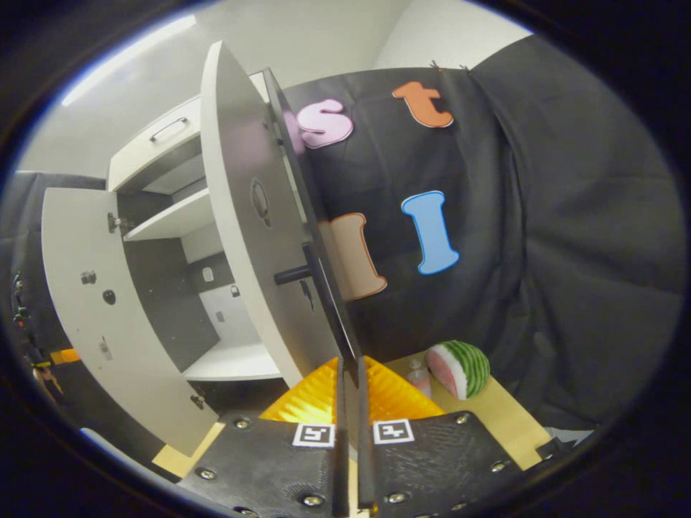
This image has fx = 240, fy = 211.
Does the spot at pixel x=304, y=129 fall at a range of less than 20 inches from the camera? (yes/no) no
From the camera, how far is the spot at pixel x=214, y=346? 26.7 inches
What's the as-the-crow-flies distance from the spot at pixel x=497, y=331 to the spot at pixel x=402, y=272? 21.6 inches
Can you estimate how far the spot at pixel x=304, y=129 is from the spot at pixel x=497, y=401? 47.5 inches
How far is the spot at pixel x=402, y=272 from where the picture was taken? 31.2 inches
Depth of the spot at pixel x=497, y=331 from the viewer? 31.5 inches
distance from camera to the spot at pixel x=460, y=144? 26.4 inches
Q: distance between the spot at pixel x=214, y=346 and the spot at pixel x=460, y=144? 47.4 inches
